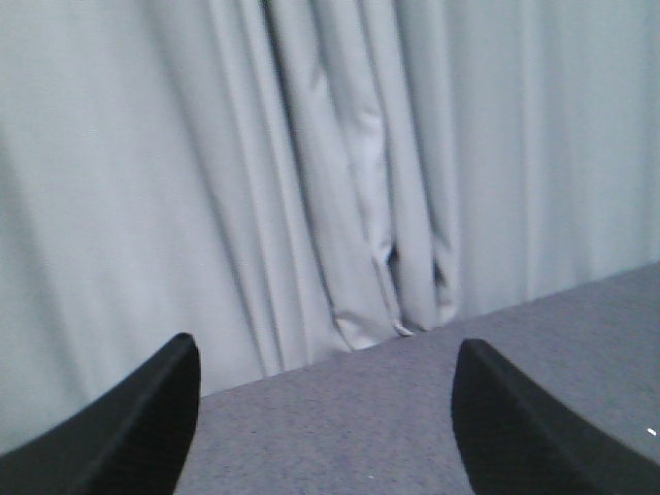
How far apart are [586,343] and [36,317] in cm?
63.5

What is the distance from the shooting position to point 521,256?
2.455 feet

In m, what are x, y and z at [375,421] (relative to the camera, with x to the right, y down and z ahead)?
(0.048, 0.207, 0.543)

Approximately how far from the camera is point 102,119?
0.502 metres

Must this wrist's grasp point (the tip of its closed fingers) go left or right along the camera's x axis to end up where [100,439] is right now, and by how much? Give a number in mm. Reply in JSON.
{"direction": "left", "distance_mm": 32}

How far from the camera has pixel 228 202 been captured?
1.927 feet

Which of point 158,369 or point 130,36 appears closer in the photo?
point 158,369

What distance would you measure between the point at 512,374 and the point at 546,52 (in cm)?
66.3

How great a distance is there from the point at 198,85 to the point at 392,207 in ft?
0.877

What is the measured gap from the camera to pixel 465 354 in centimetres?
10.8

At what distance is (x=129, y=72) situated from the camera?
492 mm

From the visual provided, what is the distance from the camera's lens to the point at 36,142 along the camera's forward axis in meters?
0.516

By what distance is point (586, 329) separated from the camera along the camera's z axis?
2.191 feet

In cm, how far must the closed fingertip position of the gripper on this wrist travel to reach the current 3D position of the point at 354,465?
41.9

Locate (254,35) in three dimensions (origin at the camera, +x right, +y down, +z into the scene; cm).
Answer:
(-7.7, -19.2, 51.5)

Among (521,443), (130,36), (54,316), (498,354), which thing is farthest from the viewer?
(54,316)

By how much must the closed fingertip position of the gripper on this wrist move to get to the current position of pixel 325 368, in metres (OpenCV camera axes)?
(-0.006, 0.146, 0.526)

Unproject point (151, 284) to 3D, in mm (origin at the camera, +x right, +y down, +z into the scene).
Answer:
(-198, 63, 563)

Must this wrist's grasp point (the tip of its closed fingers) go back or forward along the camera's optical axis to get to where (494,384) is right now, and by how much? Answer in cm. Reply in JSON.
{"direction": "back", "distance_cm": 2.3}

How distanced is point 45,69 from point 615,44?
2.312 feet

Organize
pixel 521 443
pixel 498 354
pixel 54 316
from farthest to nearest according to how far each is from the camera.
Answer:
pixel 54 316 → pixel 498 354 → pixel 521 443

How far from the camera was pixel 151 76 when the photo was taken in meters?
0.505

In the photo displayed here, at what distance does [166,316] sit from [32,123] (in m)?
0.242

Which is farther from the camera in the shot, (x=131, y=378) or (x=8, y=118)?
(x=8, y=118)

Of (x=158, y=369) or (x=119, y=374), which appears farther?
(x=119, y=374)

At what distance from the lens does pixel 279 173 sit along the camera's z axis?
55.9cm

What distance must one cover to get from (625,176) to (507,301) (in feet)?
0.841
